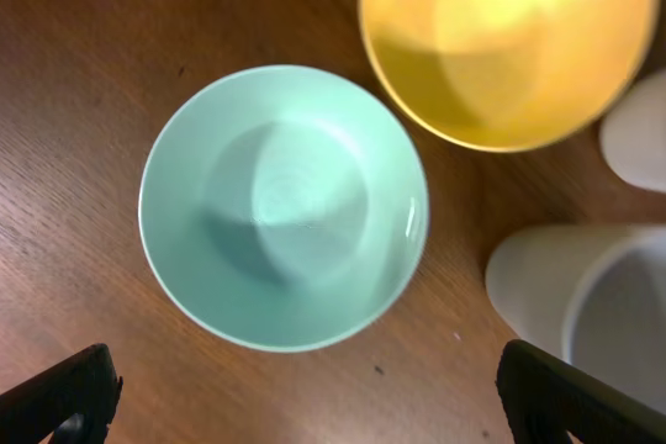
- In the wrist view, how should the gripper be shifted to sit in line with the yellow bowl @ (503, 69)? Round it. Say it as you would aloud.
- right ten centimetres, up five centimetres
- How far ahead, along the approach direction, is the yellow bowl @ (503, 69) from the gripper fingers? Round it. Say it as you would aloud.
- fifteen centimetres
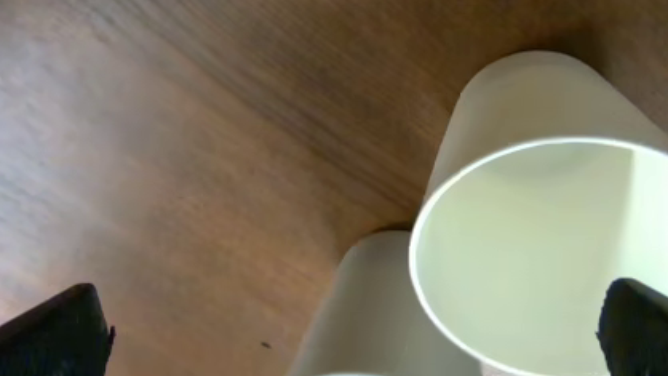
- How far ahead, along the approach direction, is the cup @ (569, 205) from the gripper fingers? Round it. Say it as you would aloud.
- nine centimetres
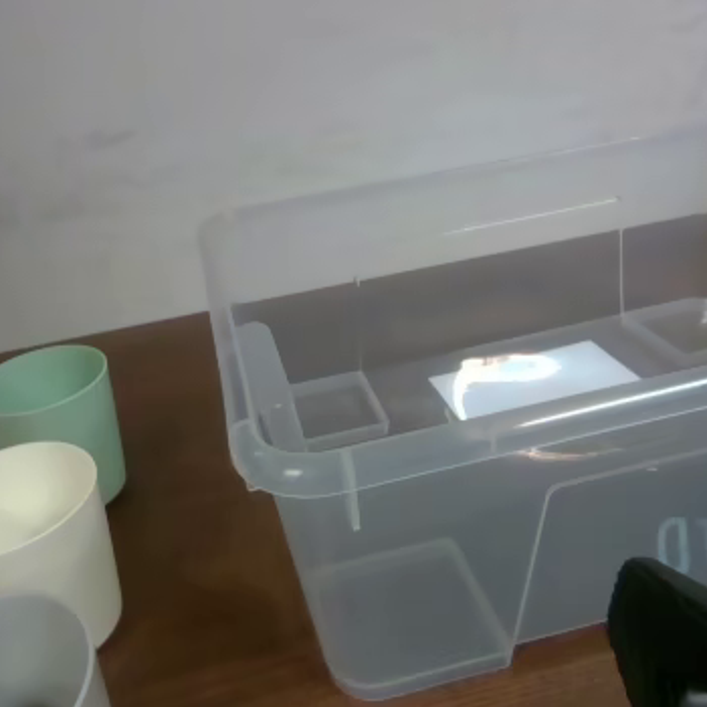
- How far ahead, along the approach direction, is the container @ (570, 366) from the gripper fingers? Round it. Say it as you would aloud.
- thirty-three centimetres
